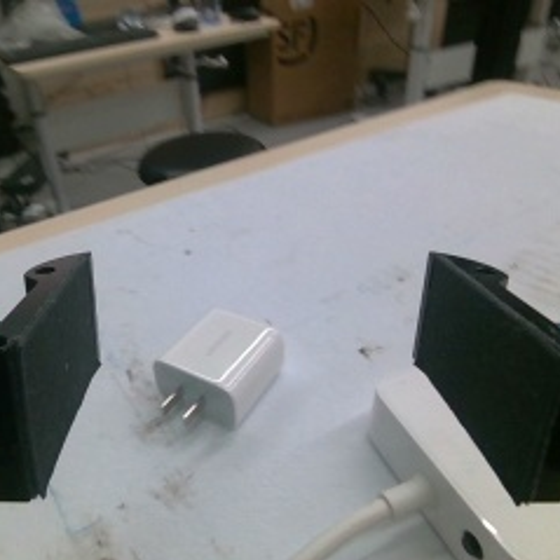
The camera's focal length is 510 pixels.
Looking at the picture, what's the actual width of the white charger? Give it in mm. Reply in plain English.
Edge to edge, the white charger spans 58 millimetres.

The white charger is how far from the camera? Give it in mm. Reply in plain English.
From the look of it, the white charger is 238 millimetres from the camera.

